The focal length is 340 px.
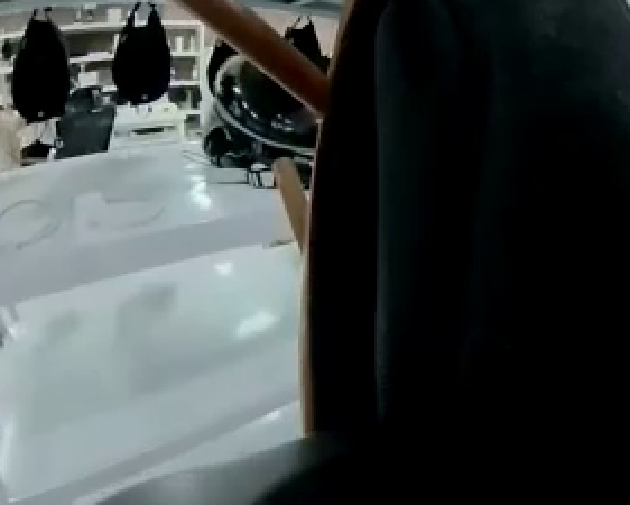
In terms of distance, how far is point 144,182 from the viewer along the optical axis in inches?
27.06

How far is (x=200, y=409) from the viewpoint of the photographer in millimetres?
741

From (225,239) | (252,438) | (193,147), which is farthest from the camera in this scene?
(193,147)

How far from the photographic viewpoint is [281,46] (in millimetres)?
147

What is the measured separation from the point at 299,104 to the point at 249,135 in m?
0.11

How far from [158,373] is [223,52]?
2.794 feet

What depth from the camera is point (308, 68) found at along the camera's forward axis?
15.3 cm

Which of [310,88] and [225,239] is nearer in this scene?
[310,88]

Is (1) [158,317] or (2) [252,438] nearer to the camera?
(2) [252,438]

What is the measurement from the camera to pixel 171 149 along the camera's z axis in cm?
86.2

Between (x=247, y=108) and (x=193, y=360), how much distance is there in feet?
1.94

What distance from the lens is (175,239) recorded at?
53.3cm

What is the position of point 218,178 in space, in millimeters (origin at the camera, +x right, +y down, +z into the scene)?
(-190, -139, 687)

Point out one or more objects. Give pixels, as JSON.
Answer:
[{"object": "backpack", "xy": [505, 227]}]

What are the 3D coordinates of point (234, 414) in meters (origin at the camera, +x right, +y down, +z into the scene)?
(-0.188, 0.338, 0.733)

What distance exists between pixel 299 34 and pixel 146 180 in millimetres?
684

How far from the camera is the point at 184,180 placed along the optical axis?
686 millimetres

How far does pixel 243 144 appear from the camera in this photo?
693 millimetres
